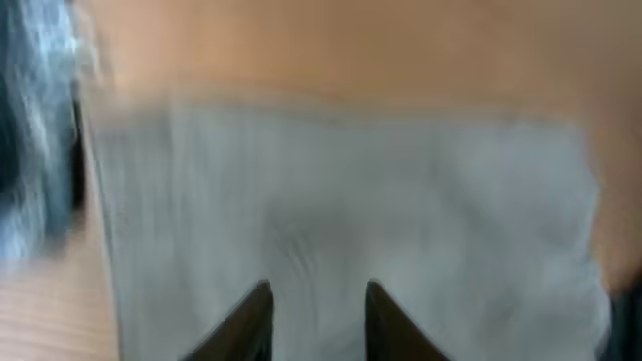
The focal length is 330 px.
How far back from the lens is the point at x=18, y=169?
17.3cm
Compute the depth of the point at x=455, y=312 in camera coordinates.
33.9cm
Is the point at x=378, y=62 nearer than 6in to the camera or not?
no
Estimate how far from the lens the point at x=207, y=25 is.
24.6cm
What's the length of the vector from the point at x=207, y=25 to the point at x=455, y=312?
35.5cm
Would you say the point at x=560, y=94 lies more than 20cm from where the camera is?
yes
